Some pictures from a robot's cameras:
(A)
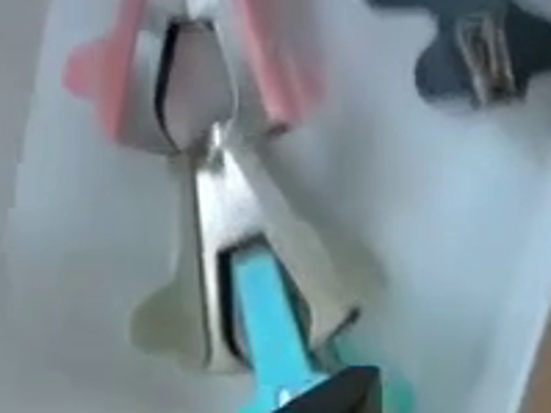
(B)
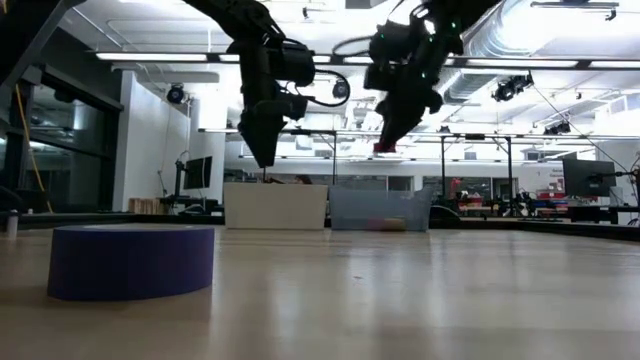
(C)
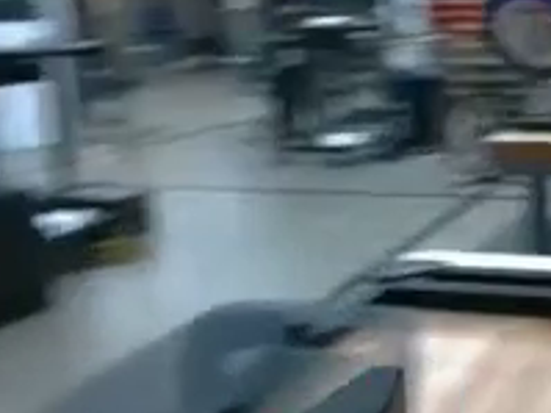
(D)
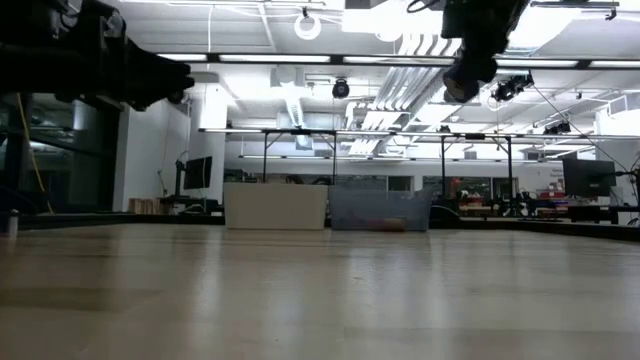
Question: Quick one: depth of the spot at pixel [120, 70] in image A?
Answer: approximately 20.9 centimetres

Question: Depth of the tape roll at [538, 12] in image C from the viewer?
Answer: approximately 46.5 centimetres

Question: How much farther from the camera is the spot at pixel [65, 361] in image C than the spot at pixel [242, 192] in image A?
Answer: 299.5 centimetres

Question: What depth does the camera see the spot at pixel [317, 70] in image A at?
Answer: approximately 21.4 centimetres

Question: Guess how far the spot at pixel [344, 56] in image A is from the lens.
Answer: approximately 21.2 centimetres

